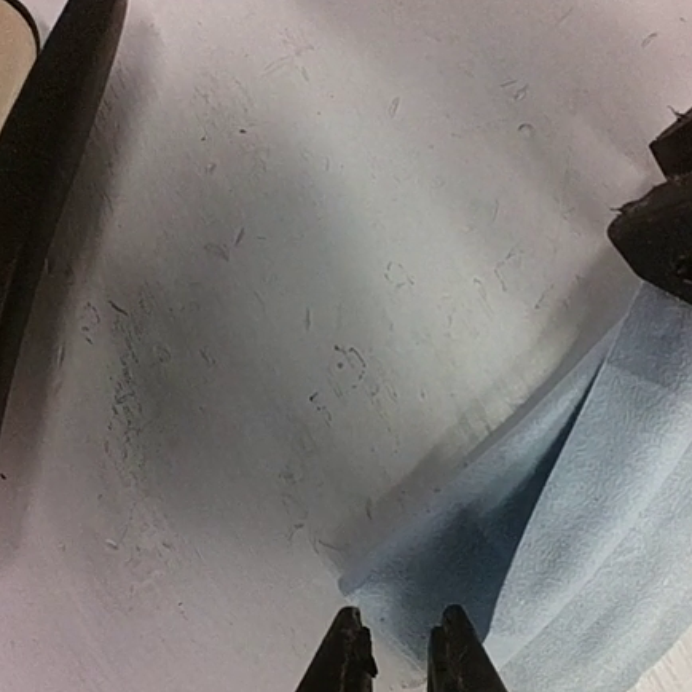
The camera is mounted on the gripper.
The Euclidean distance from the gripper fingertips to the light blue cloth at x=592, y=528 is 4.6 cm.
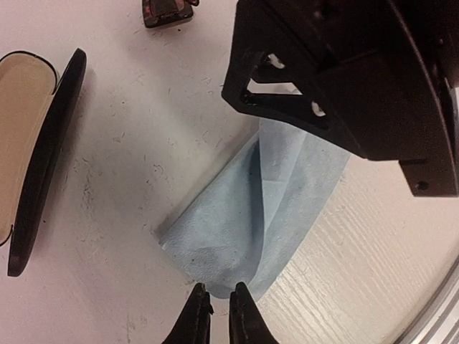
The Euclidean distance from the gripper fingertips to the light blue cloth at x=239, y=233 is 5.7 cm.
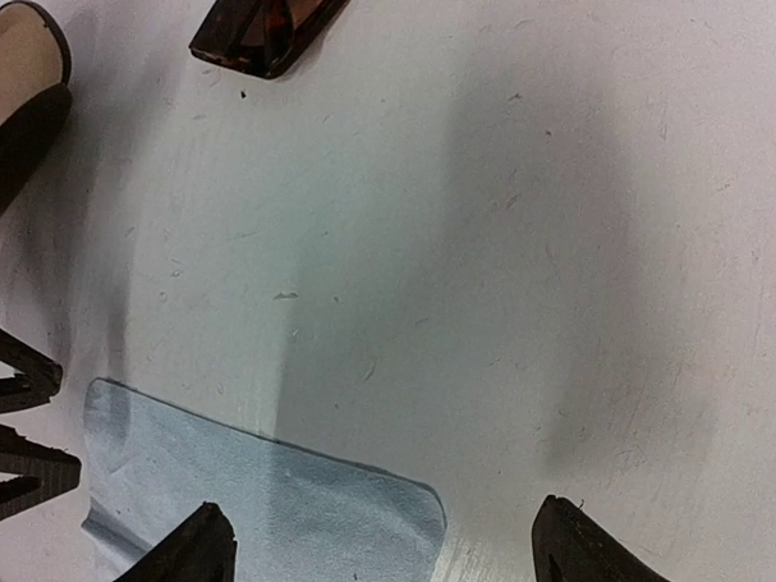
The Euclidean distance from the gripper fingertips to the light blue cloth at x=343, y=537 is 3.2 cm.
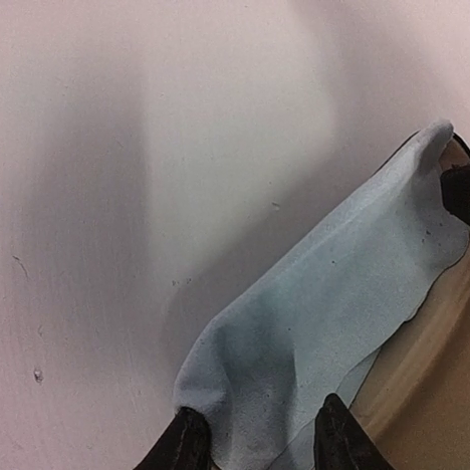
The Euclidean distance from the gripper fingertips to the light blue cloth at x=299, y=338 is 2.8 cm.
